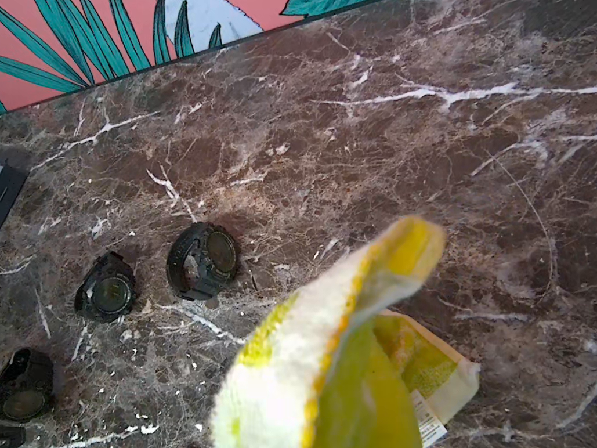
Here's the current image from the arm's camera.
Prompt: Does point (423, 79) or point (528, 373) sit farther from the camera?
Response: point (423, 79)

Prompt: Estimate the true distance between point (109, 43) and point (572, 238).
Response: 63.7 centimetres

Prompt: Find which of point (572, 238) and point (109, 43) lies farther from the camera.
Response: point (109, 43)

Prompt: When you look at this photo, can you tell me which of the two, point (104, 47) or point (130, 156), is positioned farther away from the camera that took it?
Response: point (104, 47)

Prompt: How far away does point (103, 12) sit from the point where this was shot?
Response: 57.1 centimetres

